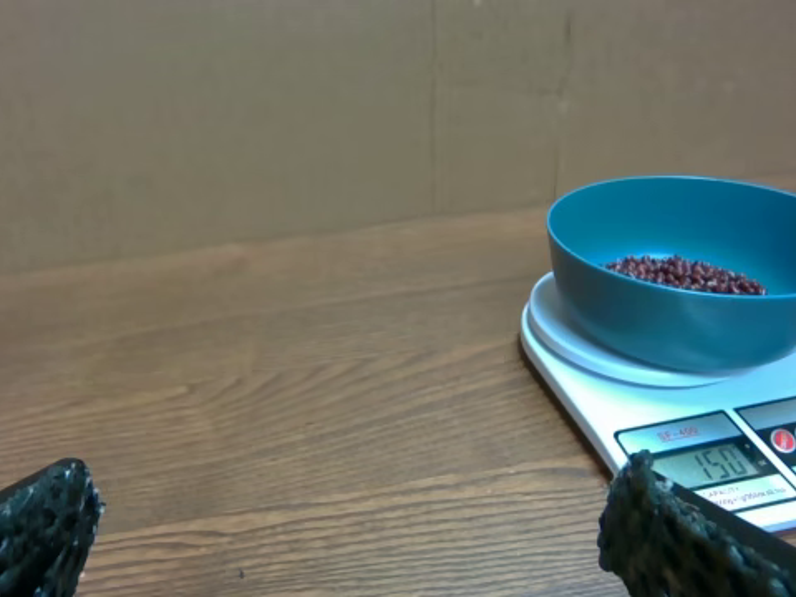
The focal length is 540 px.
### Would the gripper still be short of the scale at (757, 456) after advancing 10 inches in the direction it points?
no

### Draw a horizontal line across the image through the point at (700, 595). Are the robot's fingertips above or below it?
above

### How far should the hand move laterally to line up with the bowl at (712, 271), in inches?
9.4 inches to the right

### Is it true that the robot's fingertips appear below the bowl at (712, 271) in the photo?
yes

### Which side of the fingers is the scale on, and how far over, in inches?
8.0 inches to the right

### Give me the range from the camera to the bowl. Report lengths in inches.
14.2 inches

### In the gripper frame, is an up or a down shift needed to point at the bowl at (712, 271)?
down

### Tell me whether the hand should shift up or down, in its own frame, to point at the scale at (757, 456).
down

